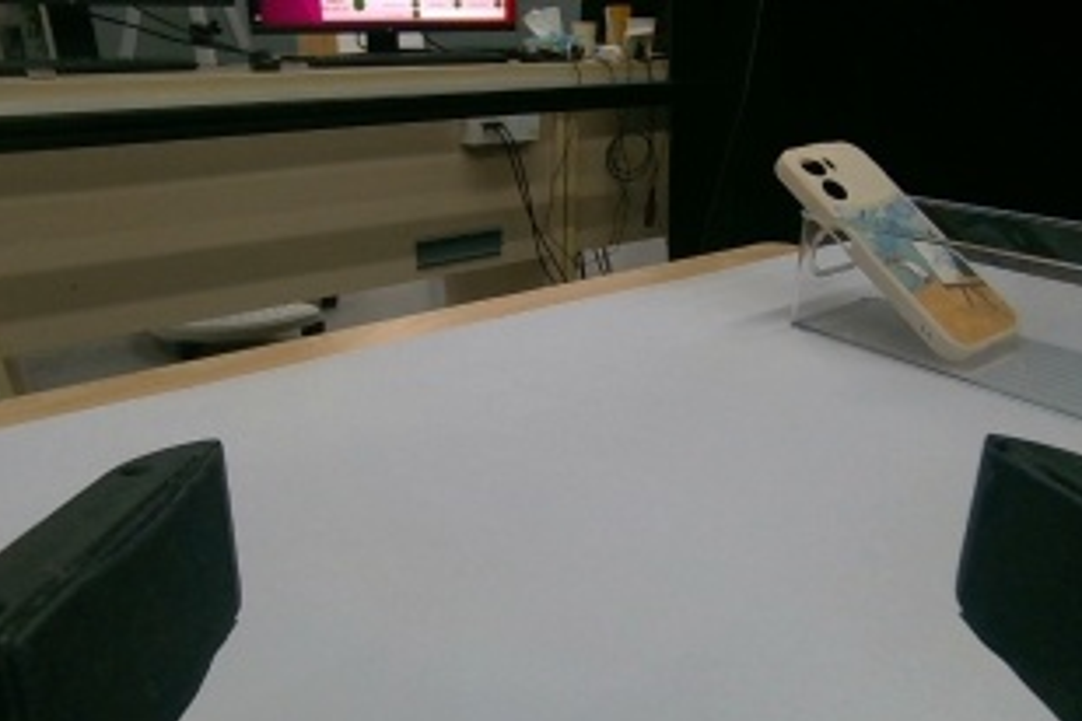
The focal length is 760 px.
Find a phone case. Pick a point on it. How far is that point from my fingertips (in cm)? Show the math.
Where the fingertips would meet: at (581, 470), depth: about 11.4 cm
Phone case: at (943, 299), depth: about 43.4 cm
Ahead = object depth - fingertip depth = 43.4 - 11.4 = 32.0 cm
Right of the fingertips: about 23.6 cm
Down from the fingertips: about -7.7 cm
Total distance = sqrt(ahead^2 + right^2 + down^2) = sqrt(32.0^2 + 23.6^2 + (-7.7)^2) = 40.5 cm
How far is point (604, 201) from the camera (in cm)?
181.7
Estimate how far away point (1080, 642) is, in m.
0.077
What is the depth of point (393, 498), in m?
0.313
